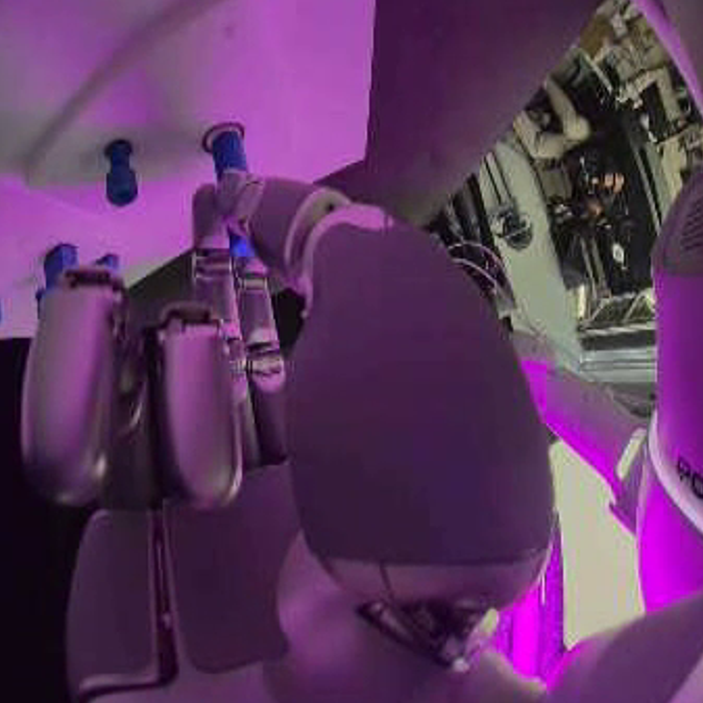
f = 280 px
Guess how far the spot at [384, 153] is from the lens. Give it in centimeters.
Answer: 22 cm.
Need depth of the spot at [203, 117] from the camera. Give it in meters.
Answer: 0.09 m.
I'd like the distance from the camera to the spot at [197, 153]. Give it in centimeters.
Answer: 11 cm.
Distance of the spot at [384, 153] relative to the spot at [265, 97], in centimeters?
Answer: 14 cm.
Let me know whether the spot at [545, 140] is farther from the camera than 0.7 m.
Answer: Yes.
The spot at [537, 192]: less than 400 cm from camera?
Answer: Yes.
